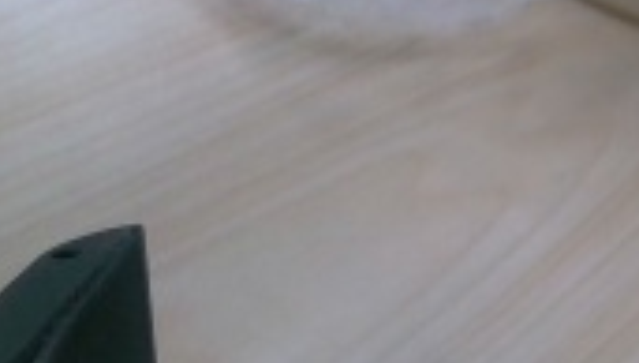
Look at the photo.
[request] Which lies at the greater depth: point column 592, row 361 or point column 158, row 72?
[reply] point column 158, row 72
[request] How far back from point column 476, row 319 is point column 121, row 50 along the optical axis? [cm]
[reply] 4.4 centimetres
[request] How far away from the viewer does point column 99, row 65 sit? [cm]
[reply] 21.4 centimetres
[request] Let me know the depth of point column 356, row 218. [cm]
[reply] 18.9 centimetres
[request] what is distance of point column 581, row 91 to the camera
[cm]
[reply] 22.4 centimetres
